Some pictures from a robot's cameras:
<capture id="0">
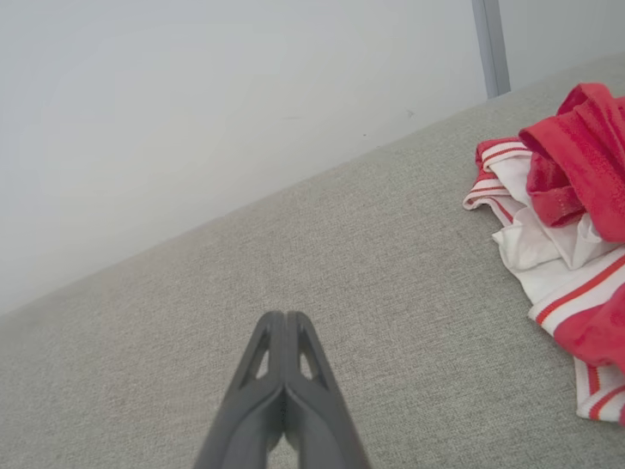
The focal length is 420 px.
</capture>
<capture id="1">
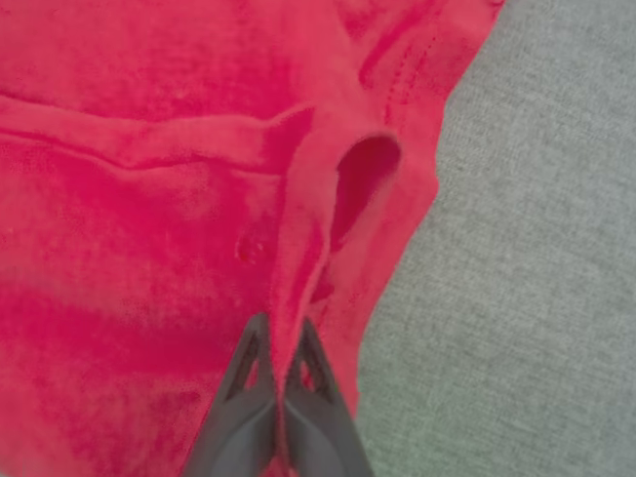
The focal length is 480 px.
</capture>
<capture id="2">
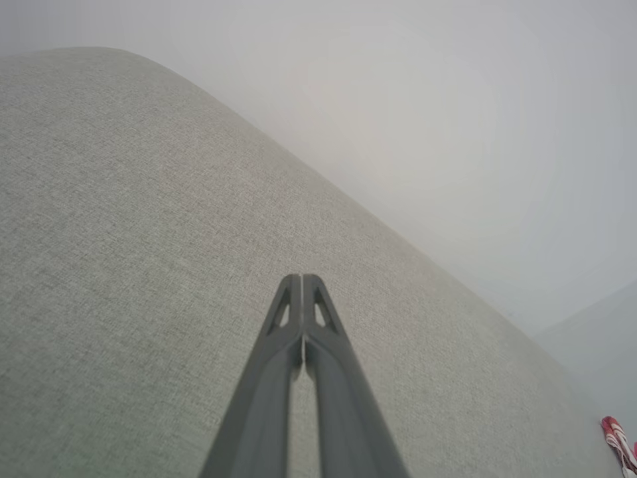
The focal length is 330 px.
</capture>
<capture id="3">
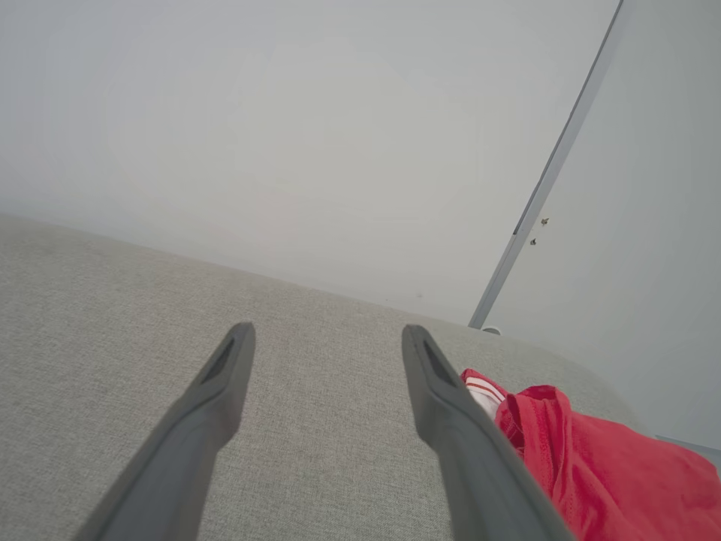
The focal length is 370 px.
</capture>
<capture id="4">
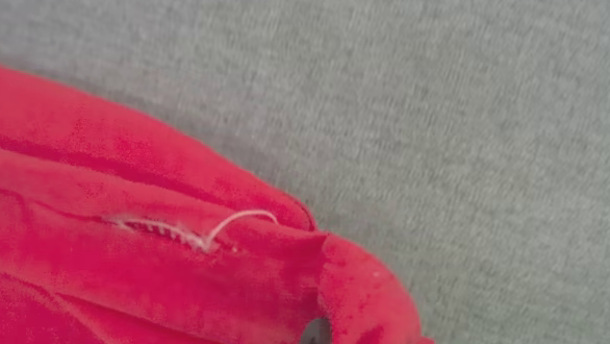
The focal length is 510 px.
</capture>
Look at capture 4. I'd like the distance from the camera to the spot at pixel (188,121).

0.139 metres.

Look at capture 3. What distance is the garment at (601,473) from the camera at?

0.236 metres.

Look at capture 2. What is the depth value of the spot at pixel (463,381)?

0.285 metres.

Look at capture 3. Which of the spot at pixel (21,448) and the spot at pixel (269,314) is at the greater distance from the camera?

The spot at pixel (269,314).

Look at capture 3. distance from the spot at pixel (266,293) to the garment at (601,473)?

0.309 metres.

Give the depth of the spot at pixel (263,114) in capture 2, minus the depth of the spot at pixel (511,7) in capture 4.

0.409 metres.

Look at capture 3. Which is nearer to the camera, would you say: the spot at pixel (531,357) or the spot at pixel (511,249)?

The spot at pixel (531,357).

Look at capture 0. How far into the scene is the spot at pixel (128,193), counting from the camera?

0.526 metres.

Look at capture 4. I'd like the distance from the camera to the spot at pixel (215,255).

0.120 metres.

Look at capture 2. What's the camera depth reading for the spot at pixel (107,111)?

0.244 metres.

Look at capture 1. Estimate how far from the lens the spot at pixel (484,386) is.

0.135 metres.

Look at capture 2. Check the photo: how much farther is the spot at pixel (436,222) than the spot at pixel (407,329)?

0.373 metres.

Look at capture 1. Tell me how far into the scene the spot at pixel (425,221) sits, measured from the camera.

0.143 metres.

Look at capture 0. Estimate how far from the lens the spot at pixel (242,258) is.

0.326 metres.

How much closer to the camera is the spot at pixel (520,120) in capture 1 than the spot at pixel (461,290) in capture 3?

0.496 metres.

